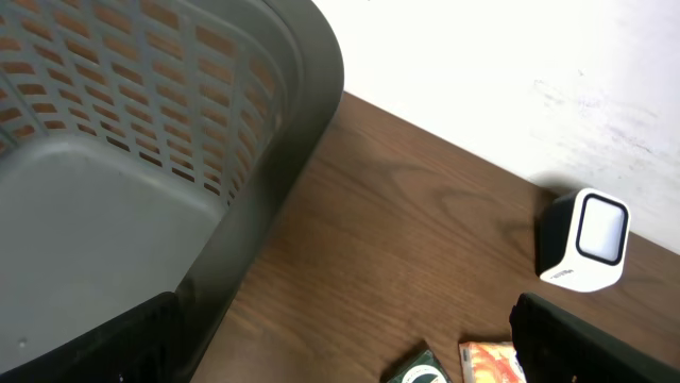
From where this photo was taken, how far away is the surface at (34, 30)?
24.1 cm.
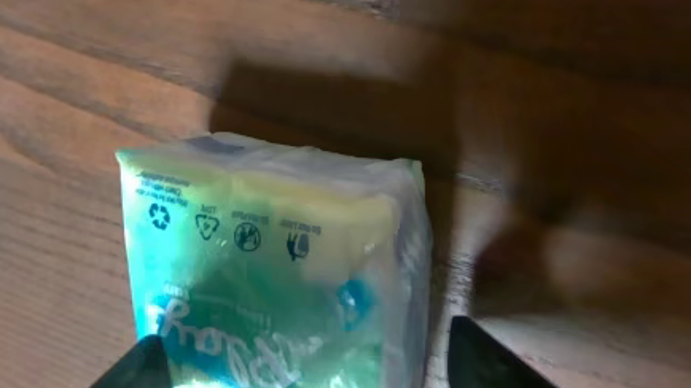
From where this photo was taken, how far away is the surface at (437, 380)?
11.4 cm.
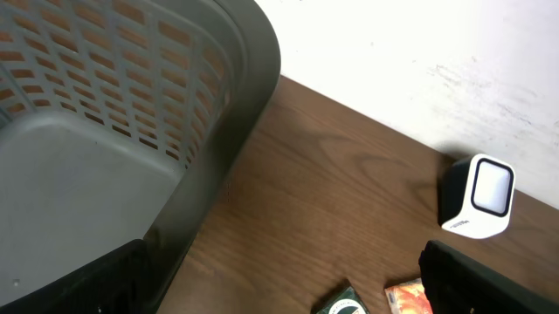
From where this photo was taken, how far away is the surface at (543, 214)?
56.0 cm.
